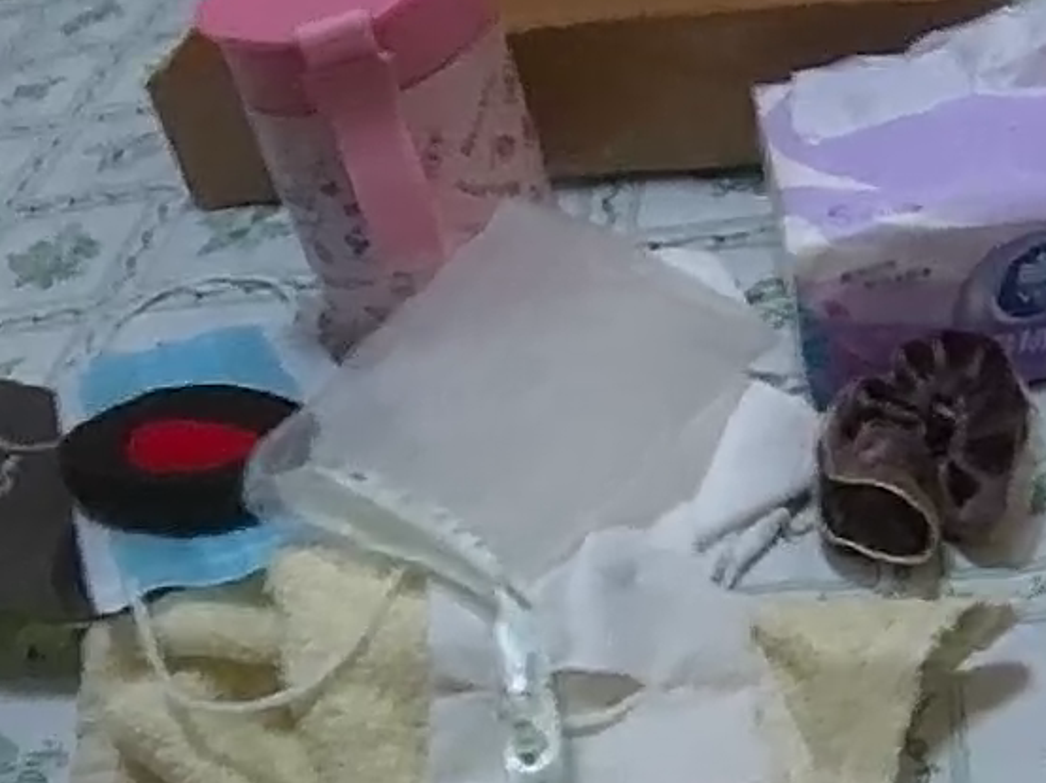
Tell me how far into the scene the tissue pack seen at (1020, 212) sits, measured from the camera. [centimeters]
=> About 35.2 cm.
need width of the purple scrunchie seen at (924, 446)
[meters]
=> About 0.053 m.
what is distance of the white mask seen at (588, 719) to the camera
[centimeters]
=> 30.7 cm or so.
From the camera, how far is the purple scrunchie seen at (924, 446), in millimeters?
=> Somewhere near 344 mm.
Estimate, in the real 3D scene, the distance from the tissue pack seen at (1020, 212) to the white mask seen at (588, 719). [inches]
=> Looks like 6.8 in.
